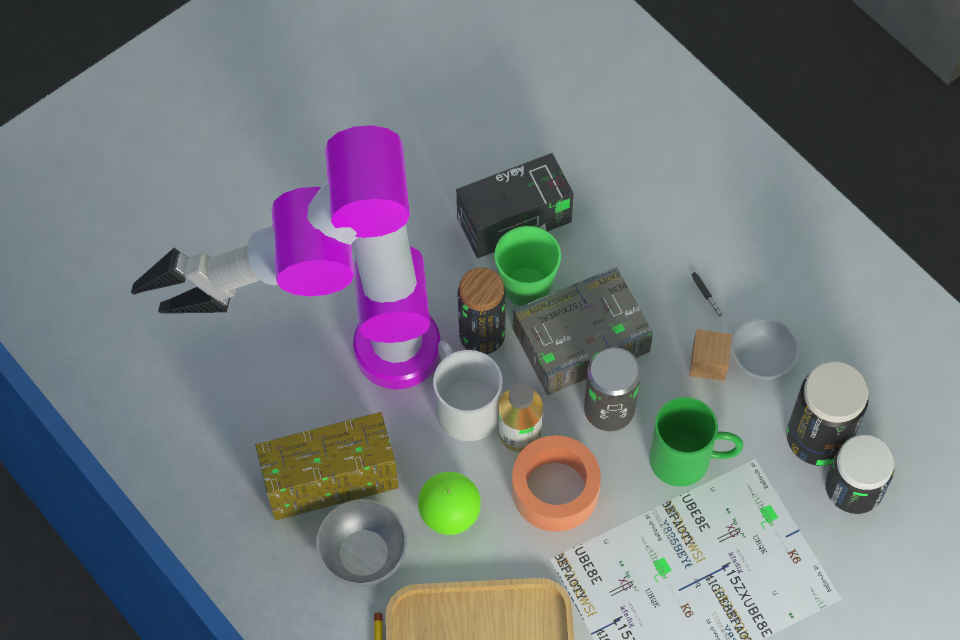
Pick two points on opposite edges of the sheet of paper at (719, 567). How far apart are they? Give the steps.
True span ≈ 29.5 cm
Opposite edges: (589, 631), (798, 529)
Apparent span = sqrt((798 - 589)^2 + (631 - 529)^2) = 233 px
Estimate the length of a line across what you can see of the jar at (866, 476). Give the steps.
True span ≈ 7.2 cm
Opposite edges: (833, 460), (887, 487)
Apparent span = sqrt((887 - 833)^2 + (487 - 460)^2) = 60 px
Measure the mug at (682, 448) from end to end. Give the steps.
True span ≈ 10.9 cm
Opposite edges: (656, 475), (714, 416)
Apparent span = sqrt((714 - 656)^2 + (475 - 416)^2) = 83 px
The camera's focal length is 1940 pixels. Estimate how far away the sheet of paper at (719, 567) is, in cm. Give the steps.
Depth = focal length * true span / apparent span = 1940 * 29.5 / 233 = 245.6 cm
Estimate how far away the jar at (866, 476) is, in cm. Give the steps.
Depth = focal length * true span / apparent span = 1940 * 7.2 / 60 = 232.8 cm
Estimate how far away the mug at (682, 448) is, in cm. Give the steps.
Depth = focal length * true span / apparent span = 1940 * 10.9 / 83 = 254.8 cm
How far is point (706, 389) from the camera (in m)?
2.52
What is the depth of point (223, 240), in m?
2.62
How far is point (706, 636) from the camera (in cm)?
237.3
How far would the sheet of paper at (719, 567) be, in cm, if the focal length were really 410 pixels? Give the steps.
Depth = focal length * true span / apparent span = 410 * 29.5 / 233 = 51.9 cm
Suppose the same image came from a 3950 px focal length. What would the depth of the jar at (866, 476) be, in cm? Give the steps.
Depth = focal length * true span / apparent span = 3950 * 7.2 / 60 = 474.0 cm
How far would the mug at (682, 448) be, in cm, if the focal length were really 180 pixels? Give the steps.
Depth = focal length * true span / apparent span = 180 * 10.9 / 83 = 23.6 cm
